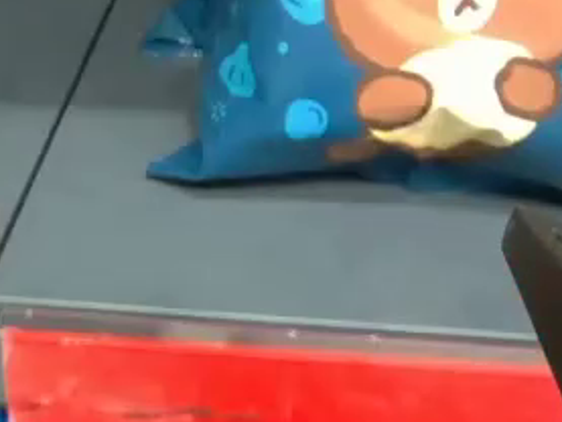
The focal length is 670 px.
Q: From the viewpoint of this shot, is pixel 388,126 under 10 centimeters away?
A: nope
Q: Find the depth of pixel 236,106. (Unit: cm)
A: Pixel 236,106 sits about 23.9 centimeters away.
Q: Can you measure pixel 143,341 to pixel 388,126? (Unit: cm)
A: The distance is about 10.9 centimeters.
